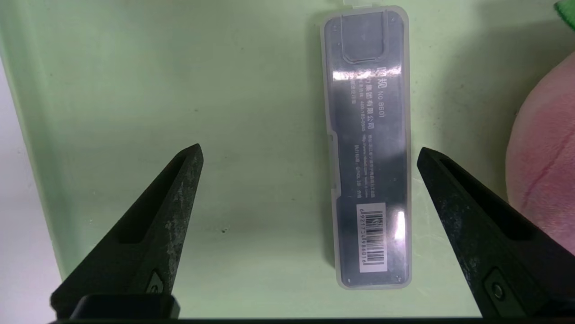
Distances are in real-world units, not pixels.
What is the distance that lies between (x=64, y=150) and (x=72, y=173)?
1.3cm

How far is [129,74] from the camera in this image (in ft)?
0.467

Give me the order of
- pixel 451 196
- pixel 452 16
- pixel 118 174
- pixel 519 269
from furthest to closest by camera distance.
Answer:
pixel 118 174, pixel 452 16, pixel 451 196, pixel 519 269

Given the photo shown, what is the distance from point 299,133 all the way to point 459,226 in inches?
3.06

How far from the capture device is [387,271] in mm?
136

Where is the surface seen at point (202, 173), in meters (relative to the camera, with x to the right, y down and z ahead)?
(-0.043, 0.005, 0.149)

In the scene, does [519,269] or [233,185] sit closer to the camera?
[519,269]

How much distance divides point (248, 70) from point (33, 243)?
0.161 m

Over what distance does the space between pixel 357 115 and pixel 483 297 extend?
3.02 inches

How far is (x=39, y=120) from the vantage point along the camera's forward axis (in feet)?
0.495

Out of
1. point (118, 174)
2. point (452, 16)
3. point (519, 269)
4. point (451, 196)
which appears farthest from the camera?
point (118, 174)

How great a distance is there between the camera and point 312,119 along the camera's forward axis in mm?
139

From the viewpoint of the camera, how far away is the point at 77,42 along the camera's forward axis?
0.141 m

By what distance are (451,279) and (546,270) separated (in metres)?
0.096

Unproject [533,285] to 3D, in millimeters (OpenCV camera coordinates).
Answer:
(54, 27, 63)

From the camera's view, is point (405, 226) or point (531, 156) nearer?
point (531, 156)

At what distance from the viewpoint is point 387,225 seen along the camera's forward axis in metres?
0.132

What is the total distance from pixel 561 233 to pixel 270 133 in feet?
0.379

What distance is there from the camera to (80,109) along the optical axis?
0.147 metres

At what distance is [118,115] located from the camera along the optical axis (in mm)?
147

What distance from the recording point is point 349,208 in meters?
0.131

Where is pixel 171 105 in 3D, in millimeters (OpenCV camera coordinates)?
(-58, -29, 144)

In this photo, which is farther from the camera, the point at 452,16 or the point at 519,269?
the point at 452,16
